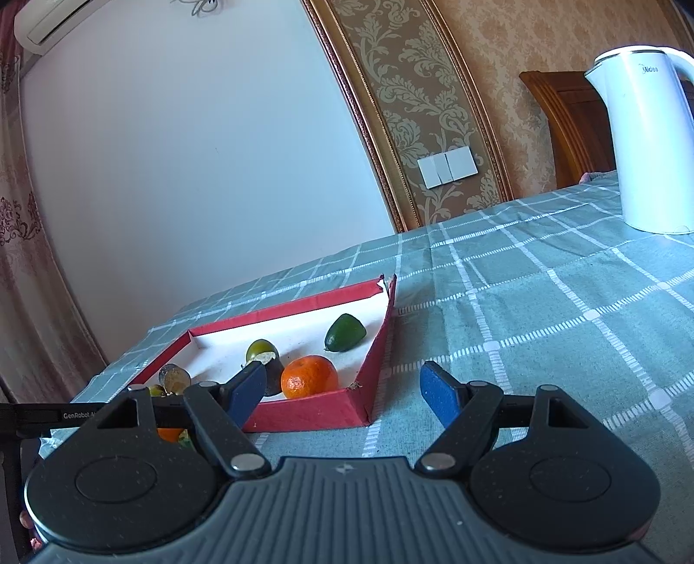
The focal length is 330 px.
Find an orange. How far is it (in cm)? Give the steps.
Location: (312, 375)
Edge pixels: (280, 382), (335, 369)
Size in pixels = sqrt((335 - 280)**2 + (382 - 369)**2) = 57 px
Physical size ~ 4.4 cm
Distance from the camera = focal length * physical size / size in pixels = 330 * 4.4 / 57 = 25.5 cm
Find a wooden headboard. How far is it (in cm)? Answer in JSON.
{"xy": [574, 108], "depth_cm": 76.8}
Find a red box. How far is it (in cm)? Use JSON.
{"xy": [211, 351], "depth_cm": 43.0}
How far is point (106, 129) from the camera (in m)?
0.83
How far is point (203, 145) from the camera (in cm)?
87.5
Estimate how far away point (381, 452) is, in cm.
17.6
